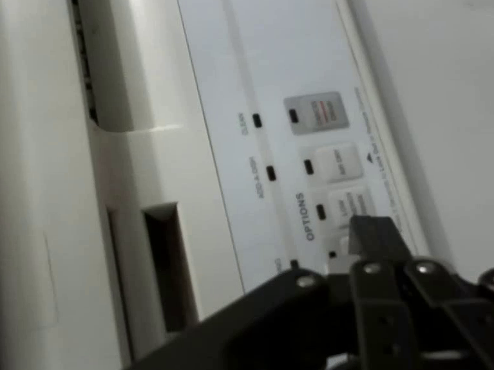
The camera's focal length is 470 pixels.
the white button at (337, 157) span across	0.02 m.
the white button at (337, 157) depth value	0.19 m.
